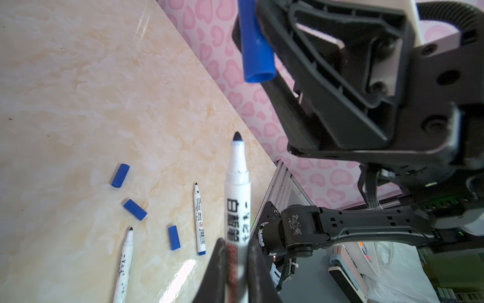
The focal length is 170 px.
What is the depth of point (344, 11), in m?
0.08
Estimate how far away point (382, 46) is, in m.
0.09
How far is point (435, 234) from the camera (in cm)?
29.3
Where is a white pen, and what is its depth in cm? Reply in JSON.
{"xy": [237, 183], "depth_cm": 8.1}
